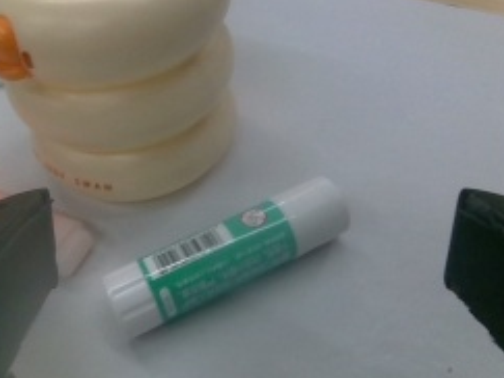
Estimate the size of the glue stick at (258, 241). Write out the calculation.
Real span ≈ 9.5 cm
Edge pixels: (113, 309), (345, 202)
Span in the image = sqrt((345 - 113)^2 + (309 - 202)^2) = 255 px
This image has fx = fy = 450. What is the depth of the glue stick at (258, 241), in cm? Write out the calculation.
Depth = focal length * real span / span in the image = 450 * 9.5 / 255 = 16.8 cm
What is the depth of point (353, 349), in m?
0.157
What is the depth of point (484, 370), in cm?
14.9
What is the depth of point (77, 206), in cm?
21.2
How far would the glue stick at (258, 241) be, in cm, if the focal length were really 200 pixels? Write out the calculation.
Depth = focal length * real span / span in the image = 200 * 9.5 / 255 = 7.5 cm
